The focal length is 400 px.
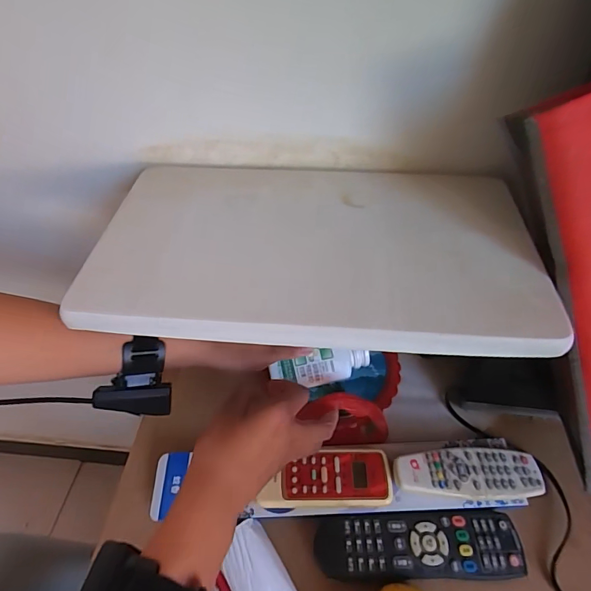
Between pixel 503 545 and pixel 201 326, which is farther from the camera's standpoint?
pixel 503 545

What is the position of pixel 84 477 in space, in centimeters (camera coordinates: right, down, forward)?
(-63.4, 54.7, 119.5)

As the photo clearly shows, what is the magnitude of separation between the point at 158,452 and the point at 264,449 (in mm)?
188

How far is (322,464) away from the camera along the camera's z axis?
0.398 metres

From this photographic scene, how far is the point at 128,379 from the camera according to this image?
0.371 meters

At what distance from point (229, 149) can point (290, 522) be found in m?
0.372

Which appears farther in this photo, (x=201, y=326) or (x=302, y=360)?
(x=302, y=360)

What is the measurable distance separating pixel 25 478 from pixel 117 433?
63.7 centimetres

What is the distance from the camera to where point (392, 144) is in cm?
38.6

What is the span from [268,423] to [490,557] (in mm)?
244

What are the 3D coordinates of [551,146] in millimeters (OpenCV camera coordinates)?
(158, -92, 245)

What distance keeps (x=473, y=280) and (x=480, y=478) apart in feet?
0.695

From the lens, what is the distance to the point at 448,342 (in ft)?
0.850

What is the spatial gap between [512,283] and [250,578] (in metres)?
0.326

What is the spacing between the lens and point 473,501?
38.5cm

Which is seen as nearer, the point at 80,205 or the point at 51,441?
the point at 80,205

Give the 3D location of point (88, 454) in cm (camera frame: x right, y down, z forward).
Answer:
(-60.1, 46.2, 115.1)

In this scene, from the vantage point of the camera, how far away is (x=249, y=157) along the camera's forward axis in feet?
1.313

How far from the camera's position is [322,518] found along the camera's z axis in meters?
0.383

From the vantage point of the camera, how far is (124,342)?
0.349m

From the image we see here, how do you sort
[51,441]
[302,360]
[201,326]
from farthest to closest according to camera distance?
[51,441]
[302,360]
[201,326]

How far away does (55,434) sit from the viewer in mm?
1101

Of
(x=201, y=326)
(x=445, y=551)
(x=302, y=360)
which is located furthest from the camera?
(x=302, y=360)
